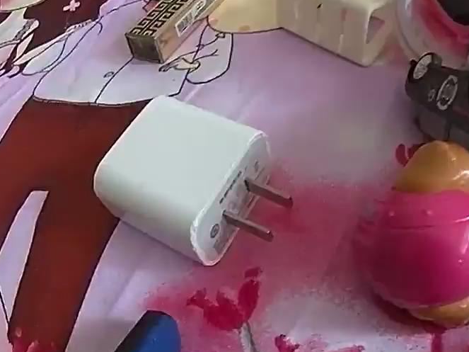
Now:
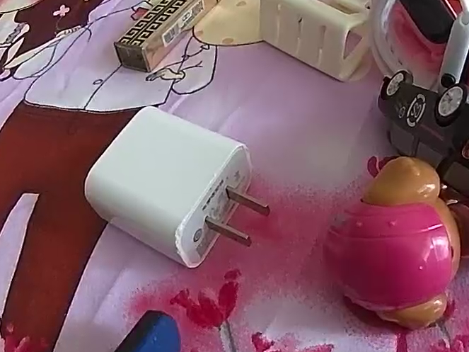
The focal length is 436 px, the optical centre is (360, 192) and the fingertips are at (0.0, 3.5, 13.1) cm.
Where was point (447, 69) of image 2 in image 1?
out of view
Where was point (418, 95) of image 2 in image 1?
[449, 76]
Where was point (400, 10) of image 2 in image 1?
out of view
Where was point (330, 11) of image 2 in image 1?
out of view
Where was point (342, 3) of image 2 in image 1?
out of view
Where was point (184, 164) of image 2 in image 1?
[199, 154]
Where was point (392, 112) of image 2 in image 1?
[420, 96]
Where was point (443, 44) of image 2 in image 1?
out of view
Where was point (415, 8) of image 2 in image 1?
out of view
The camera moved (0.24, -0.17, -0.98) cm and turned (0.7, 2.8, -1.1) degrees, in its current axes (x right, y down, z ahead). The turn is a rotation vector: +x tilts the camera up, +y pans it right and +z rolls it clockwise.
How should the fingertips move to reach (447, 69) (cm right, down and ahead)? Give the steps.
In image 1: out of view, so can't triangulate
Depth ≈ 15.8 cm
Right of the camera ≈ 3.3 cm
Down from the camera ≈ -4.6 cm
From the fingertips = (right, down, depth) - fingertips = (3.3, -4.6, 15.8) - (0.0, 3.5, 13.1) = (3.3, -8.1, 2.7) cm
If I closed now, would that point be between the fingertips? no
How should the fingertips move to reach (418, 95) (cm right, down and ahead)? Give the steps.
In image 1: (449, 76)
Lens distortion: too large to triangulate
Depth ≈ 13.8 cm
Right of the camera = (x - centre x) * depth / focal length = (418 - 360) * 13.8 / 436 = 1.8 cm
Down from the camera = (y - centre y) * depth / focal length = (95 - 192) * 13.8 / 436 = -3.1 cm
From the fingertips = (right, down, depth) - fingertips = (1.8, -3.1, 13.8) - (0.0, 3.5, 13.1) = (1.8, -6.6, 0.7) cm
If I closed now, would that point be between the fingertips? no
